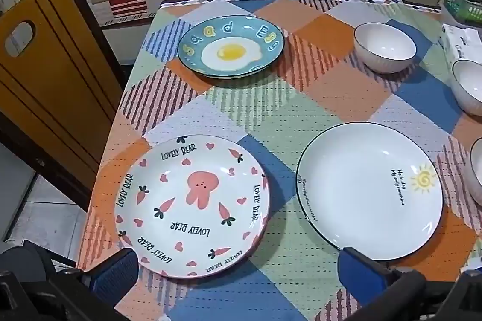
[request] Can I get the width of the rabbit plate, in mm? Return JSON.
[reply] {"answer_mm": 204}
